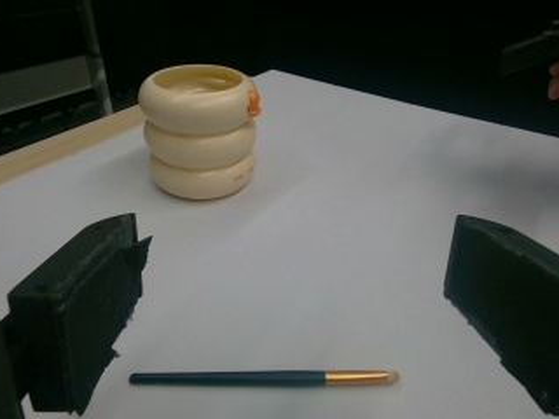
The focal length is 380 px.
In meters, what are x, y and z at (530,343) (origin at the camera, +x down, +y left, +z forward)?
(0.026, -0.049, 0.076)

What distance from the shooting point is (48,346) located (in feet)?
0.204

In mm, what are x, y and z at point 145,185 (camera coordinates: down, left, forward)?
(-23, 131, 363)

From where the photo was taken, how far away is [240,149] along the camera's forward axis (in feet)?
1.093

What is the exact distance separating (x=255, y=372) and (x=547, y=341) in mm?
172

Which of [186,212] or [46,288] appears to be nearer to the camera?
[46,288]

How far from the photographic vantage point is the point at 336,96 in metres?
0.584

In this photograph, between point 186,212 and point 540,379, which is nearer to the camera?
point 540,379

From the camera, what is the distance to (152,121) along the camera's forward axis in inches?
12.23

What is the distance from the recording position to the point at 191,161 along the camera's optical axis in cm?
31.9

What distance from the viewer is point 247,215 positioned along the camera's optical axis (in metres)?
0.338

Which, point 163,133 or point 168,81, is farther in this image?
point 168,81

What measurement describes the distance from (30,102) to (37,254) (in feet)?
5.303

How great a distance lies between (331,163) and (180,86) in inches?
7.00

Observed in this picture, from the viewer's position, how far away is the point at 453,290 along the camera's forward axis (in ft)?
0.314

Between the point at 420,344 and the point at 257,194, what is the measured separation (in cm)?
19.1

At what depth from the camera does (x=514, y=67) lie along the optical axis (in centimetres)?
36.8
